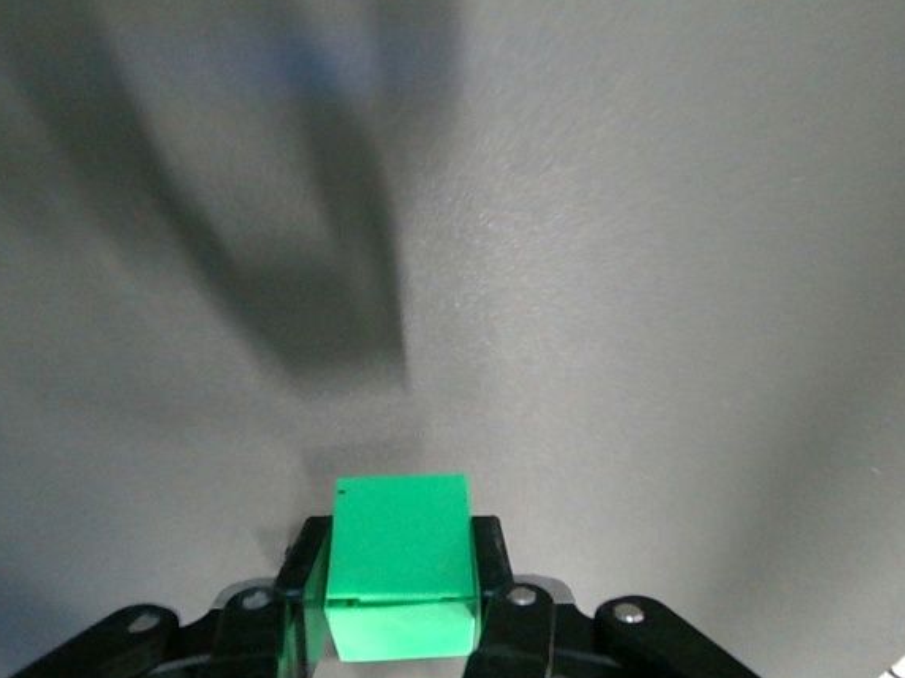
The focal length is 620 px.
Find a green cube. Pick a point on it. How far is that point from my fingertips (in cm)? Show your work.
Where the fingertips would meet: at (404, 578), depth ≈ 16.4 cm
Green cube: at (401, 588), depth ≈ 13.2 cm
Forward = object depth - fingertip depth = 13.2 - 16.4 = -3.2 cm
Right of the fingertips ≈ 0.1 cm
Down from the fingertips ≈ -1.0 cm
Straight-line distance = √(forward² + right² + down²) = √((-3.2)² + 0.1² + (-1.0)²) = 3.4 cm
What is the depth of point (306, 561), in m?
0.138
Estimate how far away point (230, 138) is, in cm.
13.6
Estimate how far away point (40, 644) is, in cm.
28.4
